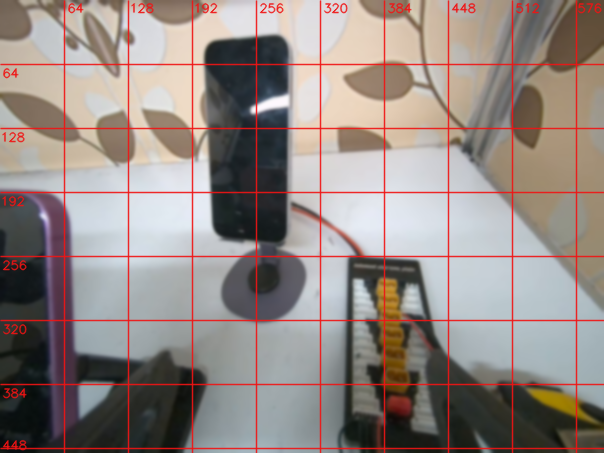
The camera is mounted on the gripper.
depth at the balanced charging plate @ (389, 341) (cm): 19.3
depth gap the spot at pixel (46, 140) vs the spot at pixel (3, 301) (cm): 38.1
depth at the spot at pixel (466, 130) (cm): 44.9
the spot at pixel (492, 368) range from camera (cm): 19.5
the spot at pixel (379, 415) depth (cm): 16.5
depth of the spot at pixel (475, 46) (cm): 36.7
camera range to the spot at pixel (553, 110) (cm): 32.9
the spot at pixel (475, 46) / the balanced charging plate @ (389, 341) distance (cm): 41.8
